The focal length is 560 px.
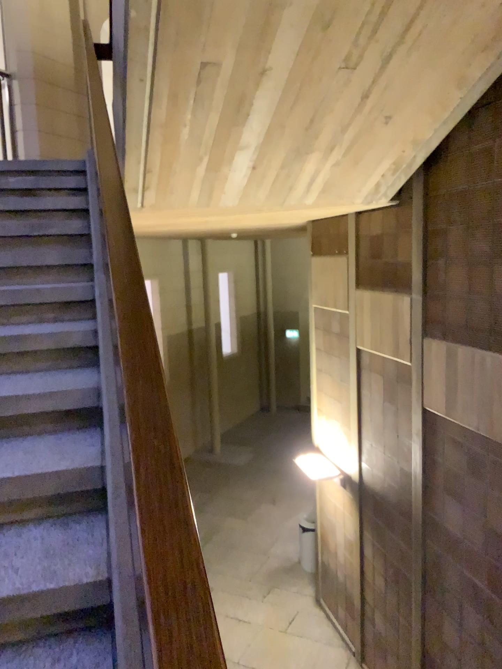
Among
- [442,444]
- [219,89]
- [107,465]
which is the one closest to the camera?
[107,465]

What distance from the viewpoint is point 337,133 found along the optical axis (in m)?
3.67

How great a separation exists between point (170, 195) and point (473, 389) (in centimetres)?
260

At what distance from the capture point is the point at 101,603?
4.36ft

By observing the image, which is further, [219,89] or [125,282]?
[219,89]

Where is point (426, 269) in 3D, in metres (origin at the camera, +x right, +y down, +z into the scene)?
(1.39, -0.46, 4.44)

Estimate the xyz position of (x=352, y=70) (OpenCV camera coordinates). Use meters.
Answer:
(0.57, -1.43, 3.12)

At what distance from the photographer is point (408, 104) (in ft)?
11.4

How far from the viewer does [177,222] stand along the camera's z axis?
4.99 metres

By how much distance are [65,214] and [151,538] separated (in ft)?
9.48

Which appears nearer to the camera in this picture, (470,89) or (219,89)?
(219,89)

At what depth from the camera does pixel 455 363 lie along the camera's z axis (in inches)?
162

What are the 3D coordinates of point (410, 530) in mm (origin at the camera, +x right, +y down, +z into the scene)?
(1415, 1793, 4945)

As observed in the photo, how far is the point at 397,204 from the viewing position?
4.71 meters

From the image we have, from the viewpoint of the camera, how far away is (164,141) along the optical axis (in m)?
3.46

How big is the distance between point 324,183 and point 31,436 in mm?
3242

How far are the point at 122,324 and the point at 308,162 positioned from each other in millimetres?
3545

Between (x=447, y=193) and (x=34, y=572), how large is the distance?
3730mm

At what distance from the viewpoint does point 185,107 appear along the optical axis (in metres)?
3.19

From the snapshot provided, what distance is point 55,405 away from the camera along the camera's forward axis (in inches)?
73.5

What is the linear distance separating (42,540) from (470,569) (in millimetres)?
3647

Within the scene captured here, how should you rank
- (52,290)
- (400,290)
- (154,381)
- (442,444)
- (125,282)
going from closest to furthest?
(154,381) < (125,282) < (52,290) < (442,444) < (400,290)
